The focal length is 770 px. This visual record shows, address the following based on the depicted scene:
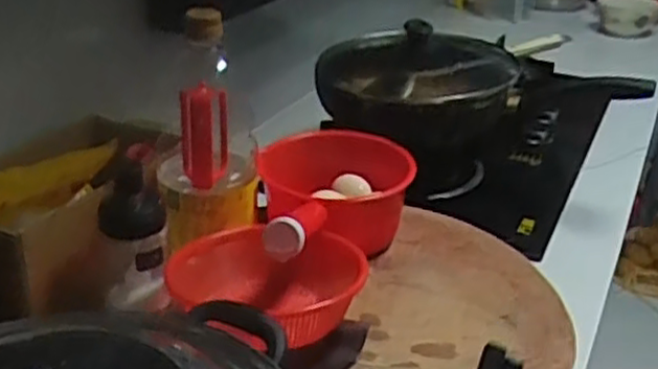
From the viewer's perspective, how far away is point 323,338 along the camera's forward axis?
68.2 centimetres

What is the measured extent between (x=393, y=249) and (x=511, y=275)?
0.14 m

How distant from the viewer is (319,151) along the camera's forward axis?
91.5 centimetres

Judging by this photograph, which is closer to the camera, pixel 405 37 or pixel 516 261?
pixel 516 261

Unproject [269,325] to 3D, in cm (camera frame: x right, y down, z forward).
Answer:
(-4.4, 10.4, 56.7)

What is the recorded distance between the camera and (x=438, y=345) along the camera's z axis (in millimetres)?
717

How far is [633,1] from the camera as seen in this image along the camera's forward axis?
88.53 inches

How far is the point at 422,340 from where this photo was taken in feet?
2.38

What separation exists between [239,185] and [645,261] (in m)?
2.34

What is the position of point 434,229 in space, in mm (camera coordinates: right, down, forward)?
(124, 53, 904)

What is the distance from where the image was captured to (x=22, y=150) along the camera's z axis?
37.31 inches

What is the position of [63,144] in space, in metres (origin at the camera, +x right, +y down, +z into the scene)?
(-0.315, -0.047, 0.916)

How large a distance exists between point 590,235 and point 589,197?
122 mm

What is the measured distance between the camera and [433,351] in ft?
2.33

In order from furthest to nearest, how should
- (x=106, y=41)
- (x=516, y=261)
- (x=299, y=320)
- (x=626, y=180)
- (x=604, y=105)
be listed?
(x=604, y=105)
(x=626, y=180)
(x=106, y=41)
(x=516, y=261)
(x=299, y=320)

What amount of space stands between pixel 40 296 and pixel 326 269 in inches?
10.58

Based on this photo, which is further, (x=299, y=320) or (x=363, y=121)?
(x=363, y=121)

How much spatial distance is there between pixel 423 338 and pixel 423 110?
411 millimetres

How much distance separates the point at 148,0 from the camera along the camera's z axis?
102.1 centimetres

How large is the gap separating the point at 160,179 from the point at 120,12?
1.226 feet

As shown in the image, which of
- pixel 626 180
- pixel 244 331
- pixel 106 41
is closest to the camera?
pixel 244 331

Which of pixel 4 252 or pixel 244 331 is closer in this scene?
pixel 244 331

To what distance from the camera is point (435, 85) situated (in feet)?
4.02
